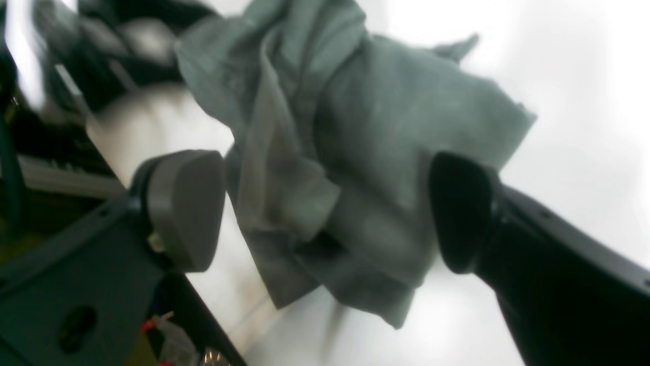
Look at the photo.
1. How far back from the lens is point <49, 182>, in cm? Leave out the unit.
74.4
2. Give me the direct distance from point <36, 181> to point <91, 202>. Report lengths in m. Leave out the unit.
0.131
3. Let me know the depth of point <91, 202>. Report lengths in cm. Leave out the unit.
82.0
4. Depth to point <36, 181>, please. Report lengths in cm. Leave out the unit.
72.4
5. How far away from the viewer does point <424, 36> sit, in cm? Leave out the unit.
21.7
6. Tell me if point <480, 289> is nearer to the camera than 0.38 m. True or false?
True.
